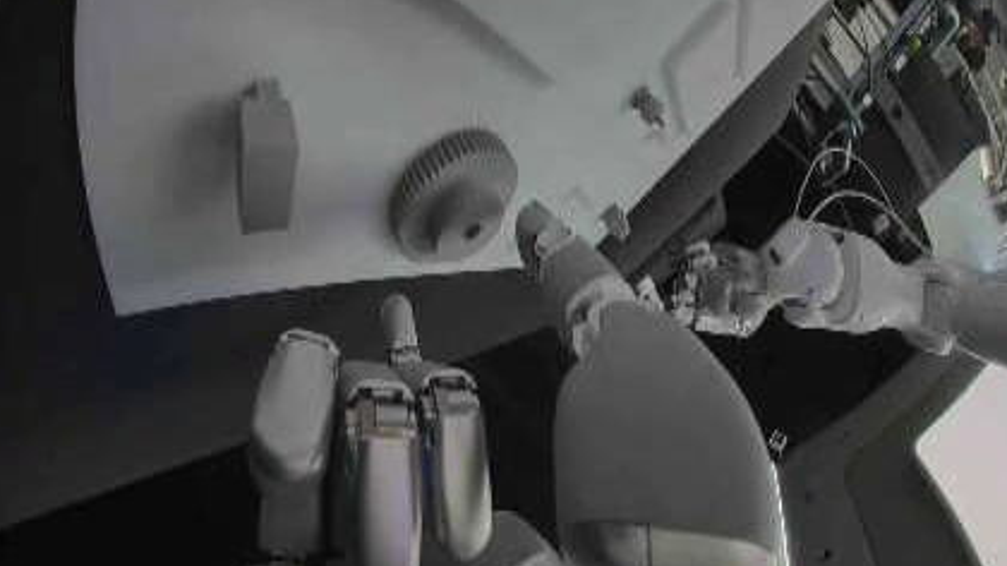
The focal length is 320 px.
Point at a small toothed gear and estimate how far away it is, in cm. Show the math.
Position in the image: (451, 197)
Edge pixels: (403, 248), (505, 147)
Span in pixels = sqrt((505 - 403)**2 + (248 - 147)**2) = 144 px
Real span ~ 5.5 cm
Distance = focal length * real span / span in pixels = 320 * 5.5 / 144 = 12.2 cm
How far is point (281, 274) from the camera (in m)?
0.116
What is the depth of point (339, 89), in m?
0.077
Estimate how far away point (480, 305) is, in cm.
29.6
